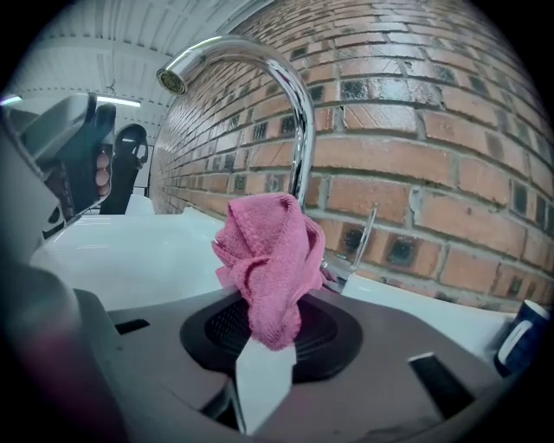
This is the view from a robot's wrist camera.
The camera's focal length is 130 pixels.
Depth estimate for the spot at pixel [246, 182], please. I need it in cm.
29.2
Please determine whether the spot at pixel [328, 157] is closer to the camera than the spot at pixel [202, 136]. Reply YES or NO.
YES
i need the depth for the spot at pixel [239, 137]
I need it in cm.
30.5
